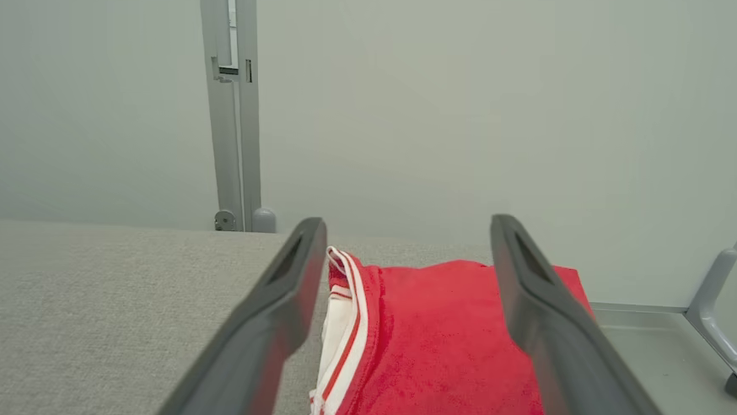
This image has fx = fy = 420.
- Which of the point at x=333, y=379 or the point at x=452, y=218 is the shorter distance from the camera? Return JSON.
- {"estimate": "point at x=333, y=379"}
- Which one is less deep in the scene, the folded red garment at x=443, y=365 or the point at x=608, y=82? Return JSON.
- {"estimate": "folded red garment at x=443, y=365"}
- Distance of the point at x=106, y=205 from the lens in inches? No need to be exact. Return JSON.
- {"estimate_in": 30}
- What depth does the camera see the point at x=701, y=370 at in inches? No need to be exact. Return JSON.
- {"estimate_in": 34}
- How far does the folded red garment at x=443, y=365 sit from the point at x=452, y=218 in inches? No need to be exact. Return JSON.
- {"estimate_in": 22}
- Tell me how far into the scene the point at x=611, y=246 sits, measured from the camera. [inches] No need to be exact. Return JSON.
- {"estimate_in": 32}
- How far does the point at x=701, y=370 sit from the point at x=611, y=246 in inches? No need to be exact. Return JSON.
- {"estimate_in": 14}
